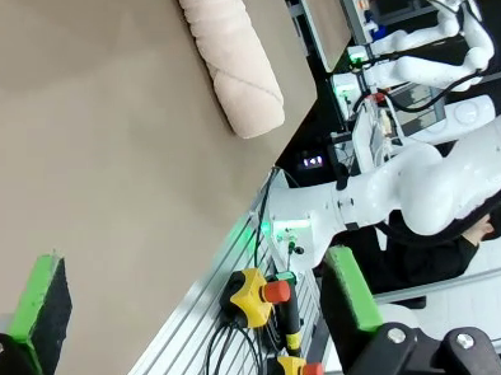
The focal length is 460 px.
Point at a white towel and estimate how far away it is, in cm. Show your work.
Location: (247, 89)
Edges: (208, 63), (260, 42)
Size in pixels = √((260 - 208)² + (63 - 42)²) = 56 px
Actual size ≈ 7.0 cm
Distance = focal length · actual size / size in pixels = 460 · 7.0 / 56 = 57.5 cm
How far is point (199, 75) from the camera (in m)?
0.558
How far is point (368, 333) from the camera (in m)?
0.102
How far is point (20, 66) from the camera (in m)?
0.315
